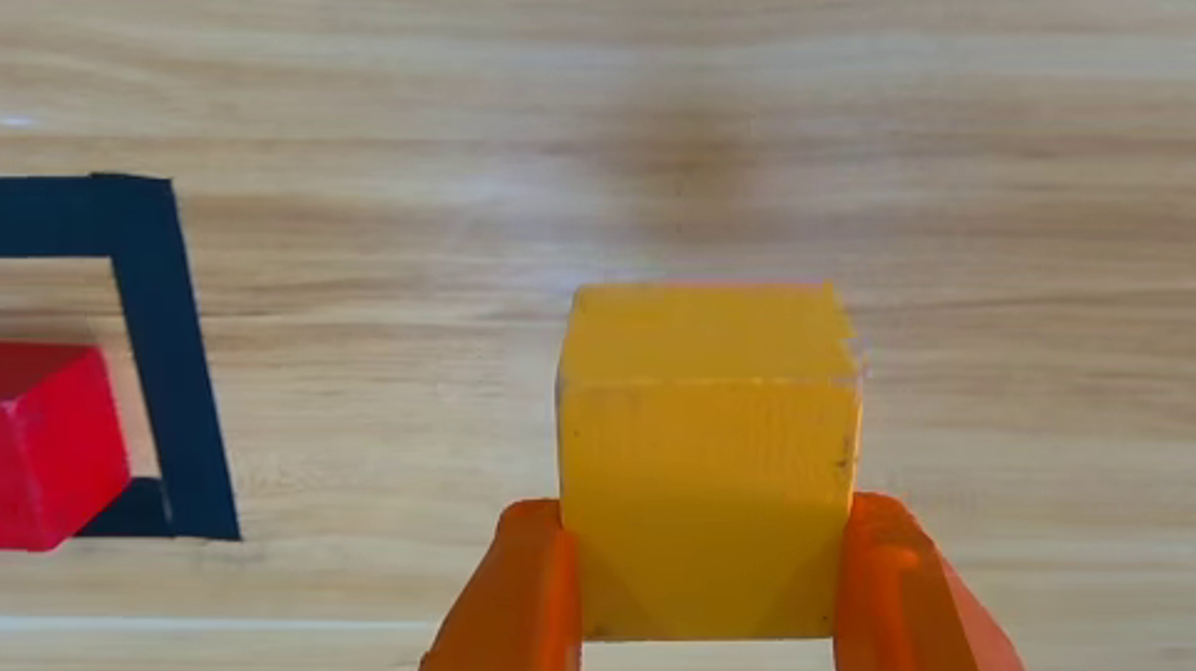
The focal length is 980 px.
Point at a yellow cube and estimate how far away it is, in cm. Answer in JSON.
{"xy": [709, 401], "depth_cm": 12.6}
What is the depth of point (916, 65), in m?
0.223
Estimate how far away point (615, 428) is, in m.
0.128
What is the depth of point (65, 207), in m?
0.238
